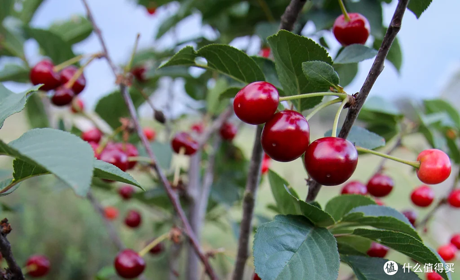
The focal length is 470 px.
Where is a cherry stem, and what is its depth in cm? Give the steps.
Pixel: (313, 95)
Endpoints: (280, 98), (347, 94)
Size in pixels = √((347 - 280)² + (98 - 94)²) = 67 px
Actual size ≈ 2.3 cm
Distance from the camera = focal length × actual size / size in pixels = 470 × 2.3 / 67 = 16.1 cm
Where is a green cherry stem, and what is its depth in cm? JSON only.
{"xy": [389, 156], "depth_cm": 16.1}
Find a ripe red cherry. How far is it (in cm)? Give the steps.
Pixel: (330, 160)
Endpoints: (305, 164), (357, 156)
Size in pixels = √((357 - 305)² + (164 - 156)²) = 53 px
Actual size ≈ 1.8 cm
Distance from the camera = focal length × actual size / size in pixels = 470 × 1.8 / 53 = 16.0 cm
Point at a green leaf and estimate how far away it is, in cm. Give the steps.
Pixel: (219, 62)
Endpoints: (175, 54), (261, 70)
Size in pixels = √((261 - 175)² + (70 - 54)²) = 87 px
Actual size ≈ 3.4 cm
Distance from the camera = focal length × actual size / size in pixels = 470 × 3.4 / 87 = 18.4 cm
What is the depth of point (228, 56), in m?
0.18
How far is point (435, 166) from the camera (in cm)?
17.3
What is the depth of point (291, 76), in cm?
18.0
